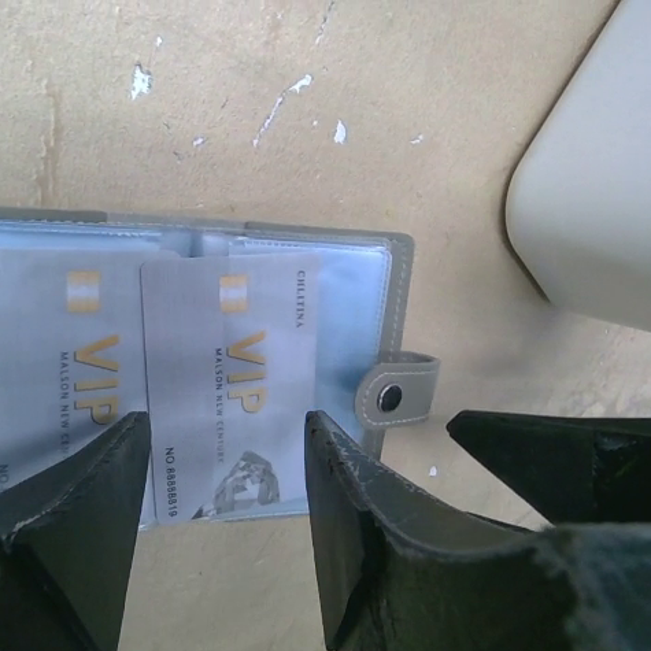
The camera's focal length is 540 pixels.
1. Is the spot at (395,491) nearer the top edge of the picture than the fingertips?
No.
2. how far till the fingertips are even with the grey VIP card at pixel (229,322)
1.1 inches.
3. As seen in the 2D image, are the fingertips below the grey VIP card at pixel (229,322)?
Yes.
